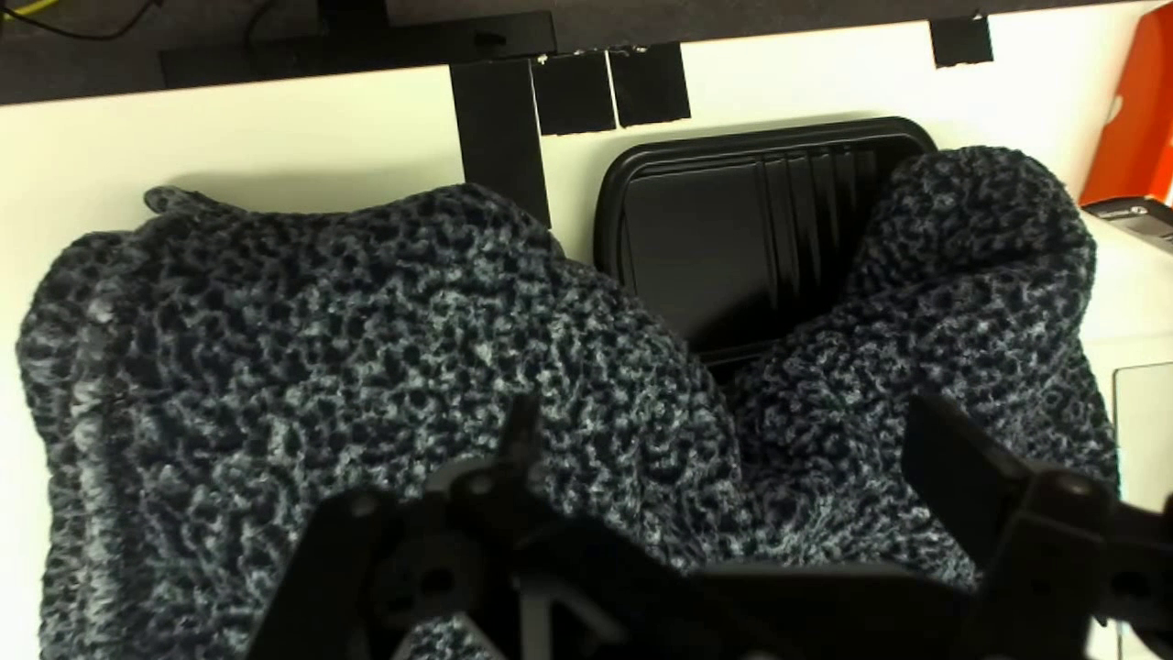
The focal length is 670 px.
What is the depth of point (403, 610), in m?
0.11
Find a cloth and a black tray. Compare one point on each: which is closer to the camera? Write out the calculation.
Cloth: at (275, 358), depth ≈ 29.6 cm
Black tray: at (730, 214), depth ≈ 45.5 cm
Depths: 29.6 < 45.5
Answer: cloth
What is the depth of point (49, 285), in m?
0.30
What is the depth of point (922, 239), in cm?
41.0
